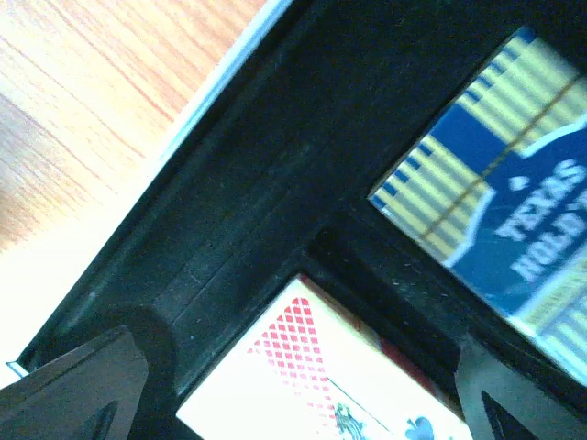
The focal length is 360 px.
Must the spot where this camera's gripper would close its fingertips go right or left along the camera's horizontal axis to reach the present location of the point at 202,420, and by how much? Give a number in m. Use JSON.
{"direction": "left", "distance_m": 0.032}

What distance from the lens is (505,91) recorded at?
0.343 ft

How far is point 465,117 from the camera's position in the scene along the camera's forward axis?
0.348ft

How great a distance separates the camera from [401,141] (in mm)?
120

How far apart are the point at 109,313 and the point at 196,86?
0.301ft

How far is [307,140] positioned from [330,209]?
2.6 cm

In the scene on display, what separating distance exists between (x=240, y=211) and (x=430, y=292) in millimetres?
72

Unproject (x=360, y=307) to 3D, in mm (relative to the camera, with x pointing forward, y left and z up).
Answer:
(119, -22, -29)

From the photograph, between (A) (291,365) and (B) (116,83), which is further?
(B) (116,83)

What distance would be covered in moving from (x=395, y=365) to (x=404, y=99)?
3.37 inches

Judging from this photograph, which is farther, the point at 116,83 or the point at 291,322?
the point at 116,83

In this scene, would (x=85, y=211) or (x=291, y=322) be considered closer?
(x=291, y=322)

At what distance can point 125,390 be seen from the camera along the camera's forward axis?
8.5cm

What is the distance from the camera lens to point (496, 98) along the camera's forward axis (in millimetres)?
105

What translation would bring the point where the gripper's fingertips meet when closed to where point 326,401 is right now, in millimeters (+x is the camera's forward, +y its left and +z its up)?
(18, -9, -24)

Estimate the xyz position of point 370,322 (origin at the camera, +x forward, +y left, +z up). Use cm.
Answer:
(11.8, -2.5, -3.4)

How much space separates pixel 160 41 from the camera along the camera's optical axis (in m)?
0.134

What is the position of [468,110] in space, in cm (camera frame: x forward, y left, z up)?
(10.6, -5.2, 3.2)

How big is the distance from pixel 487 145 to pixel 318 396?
9.3cm

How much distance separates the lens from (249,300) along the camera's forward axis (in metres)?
0.131

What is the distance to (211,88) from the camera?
0.103 meters

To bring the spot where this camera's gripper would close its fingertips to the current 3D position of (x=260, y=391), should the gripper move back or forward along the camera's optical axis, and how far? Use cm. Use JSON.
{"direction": "forward", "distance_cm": 2.0}

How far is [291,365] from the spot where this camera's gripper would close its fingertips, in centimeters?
2.2

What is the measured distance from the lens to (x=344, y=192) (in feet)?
0.402

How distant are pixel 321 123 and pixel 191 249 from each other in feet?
0.217
